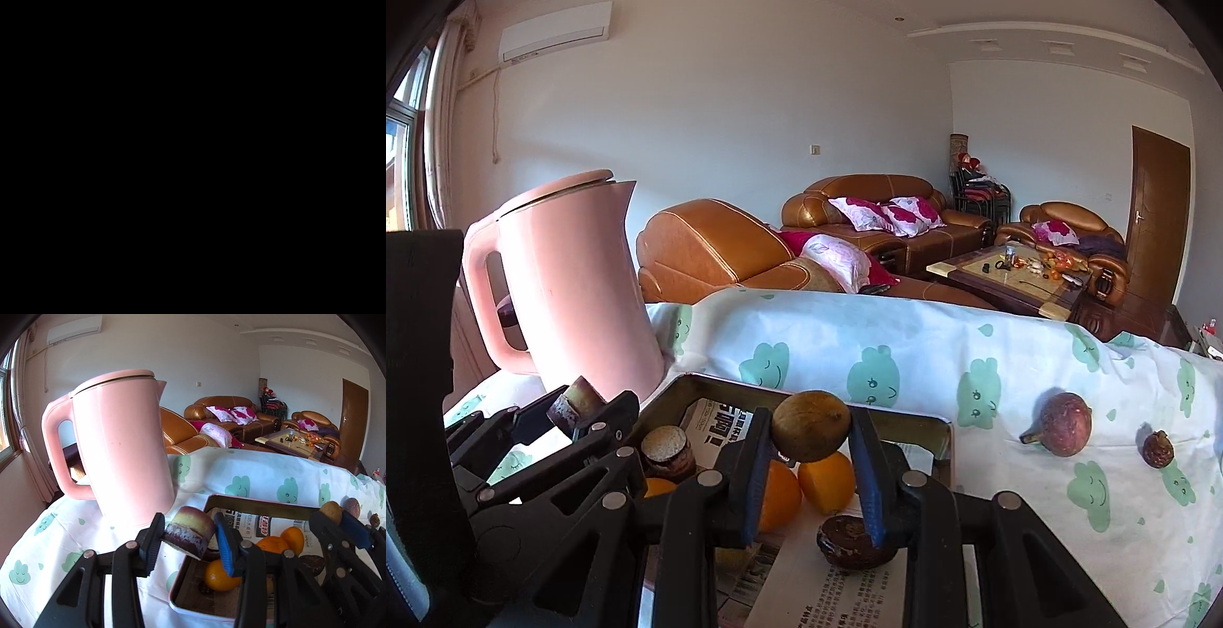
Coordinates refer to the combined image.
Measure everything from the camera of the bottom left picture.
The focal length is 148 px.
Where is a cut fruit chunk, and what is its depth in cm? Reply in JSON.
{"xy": [190, 533], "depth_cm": 8.9}
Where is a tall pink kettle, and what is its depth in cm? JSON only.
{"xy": [120, 449], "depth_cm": 15.4}
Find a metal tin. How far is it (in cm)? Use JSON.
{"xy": [254, 506], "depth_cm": 18.9}
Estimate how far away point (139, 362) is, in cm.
157.5
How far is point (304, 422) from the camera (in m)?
2.399
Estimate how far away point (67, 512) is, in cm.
19.1
